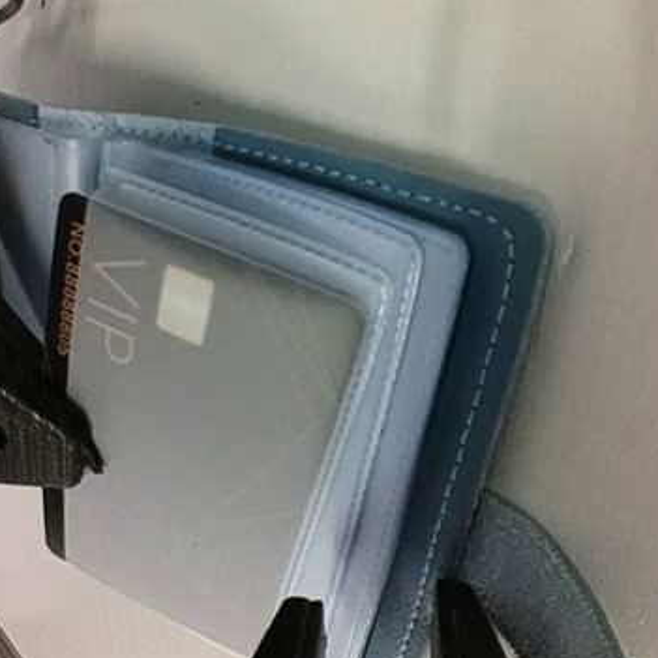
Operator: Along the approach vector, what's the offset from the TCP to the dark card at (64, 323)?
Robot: 0.031m
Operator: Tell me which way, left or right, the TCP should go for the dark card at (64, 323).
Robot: left
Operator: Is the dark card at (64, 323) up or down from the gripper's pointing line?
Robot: up
